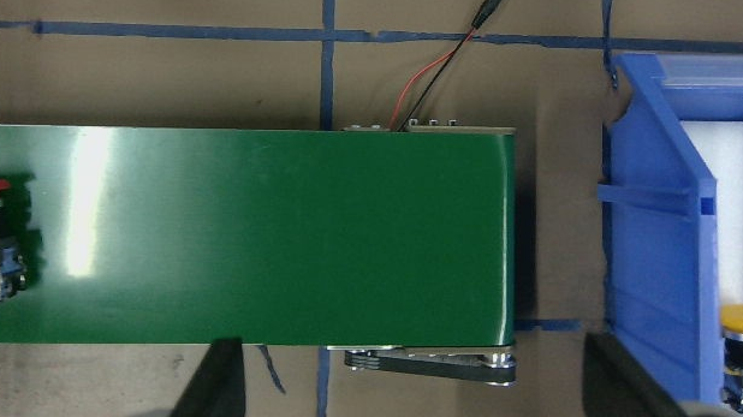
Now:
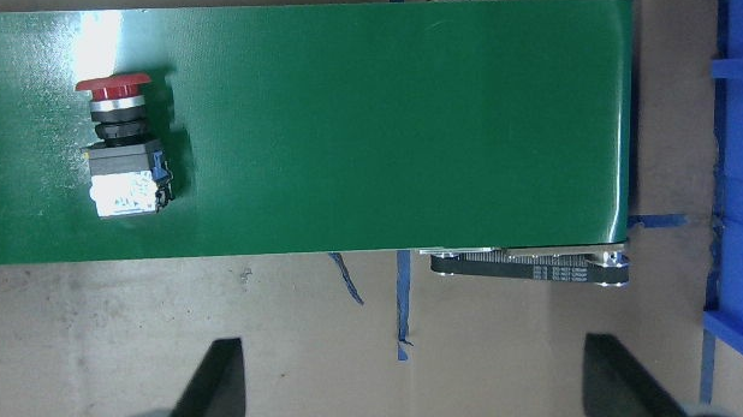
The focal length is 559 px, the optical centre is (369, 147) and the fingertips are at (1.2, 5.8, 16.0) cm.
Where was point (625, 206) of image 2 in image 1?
[512, 312]
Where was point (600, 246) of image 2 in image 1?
[489, 348]
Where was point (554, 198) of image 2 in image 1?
[448, 304]
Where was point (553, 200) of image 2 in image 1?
[447, 305]
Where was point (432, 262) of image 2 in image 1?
[345, 357]
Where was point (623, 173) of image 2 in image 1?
[509, 283]
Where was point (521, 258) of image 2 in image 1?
[420, 357]
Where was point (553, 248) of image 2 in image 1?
[447, 348]
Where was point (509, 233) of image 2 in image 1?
[406, 334]
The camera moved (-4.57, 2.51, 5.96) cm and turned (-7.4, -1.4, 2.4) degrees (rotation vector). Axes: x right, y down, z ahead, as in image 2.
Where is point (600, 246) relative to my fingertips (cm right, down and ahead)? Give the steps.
Same point in image 1: (489, 348)
Lens distortion: small
Without the rotation = (489, 348) rotated by (7.4, 1.4, -2.4) degrees = (505, 265)
Disparity in x = 505 − 600 = -95 px
Pixels from centre = 505 − 369 = 136 px
Depth = (focal length × move right − pixels from centre × move ahead) / disparity = (559 × (-4.57) − 136 × 5.96) / (-95) = (-2554.63 − 810.56) / (-95) = -3365.19 / (-95) = 35.4 cm
Right of the camera = (x − centre x) × depth / focal length = (600 − 369) × 35.4 / 559 = 14.6 cm
Down from the camera = (y − centre y) × depth / focal length = (246 − 147) × 35.4 / 559 = 6.3 cm
Offset = (right, down, depth) − fingertips = (14.6, 6.3, 35.4) − (1.2, 5.8, 16.0) = (13.4, 0.5, 19.4) cm
Would closing now pinch that exact spot? no
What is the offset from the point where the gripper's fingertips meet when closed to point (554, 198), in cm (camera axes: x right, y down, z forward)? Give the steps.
Same point in image 1: (448, 304)
Lens distortion: small
Without the rotation = (448, 304) rotated by (7.4, 1.4, -2.4) degrees = (465, 225)
Disparity in x = 465 − 554 = -89 px
Pixels from centre = 465 − 369 = 96 px
Depth = (focal length × move right − pixels from centre × move ahead) / disparity = (559 × (-4.57) − 96 × 5.96) / (-89) = (-2554.63 − 572.16) / (-89) = -3126.79 / (-89) = 35.1 cm
Right of the camera = (x − centre x) × depth / focal length = (554 − 369) × 35.1 / 559 = 11.6 cm
Down from the camera = (y − centre y) × depth / focal length = (198 − 147) × 35.1 / 559 = 3.2 cm
Offset = (right, down, depth) − fingertips = (11.6, 3.2, 35.1) − (1.2, 5.8, 16.0) = (10.4, -2.6, 19.1) cm
Would closing now pinch that exact spot? no
